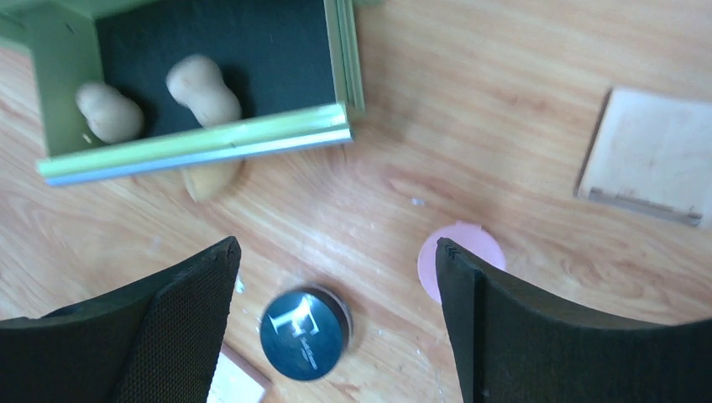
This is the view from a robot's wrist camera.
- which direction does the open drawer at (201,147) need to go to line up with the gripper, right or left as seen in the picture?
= right
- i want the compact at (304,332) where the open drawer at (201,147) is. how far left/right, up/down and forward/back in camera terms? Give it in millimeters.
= 61 left, 124 up, 25 back
